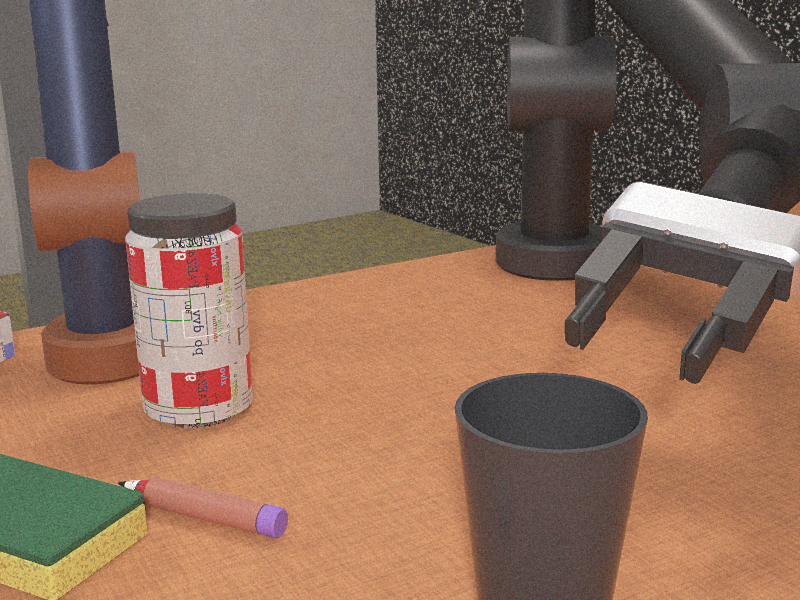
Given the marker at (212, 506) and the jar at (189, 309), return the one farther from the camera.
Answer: The jar
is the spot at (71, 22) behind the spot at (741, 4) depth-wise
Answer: No
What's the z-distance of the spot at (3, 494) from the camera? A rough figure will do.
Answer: 56 centimetres
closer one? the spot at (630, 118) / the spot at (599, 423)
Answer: The spot at (599, 423)
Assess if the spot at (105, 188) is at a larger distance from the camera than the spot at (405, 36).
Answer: No
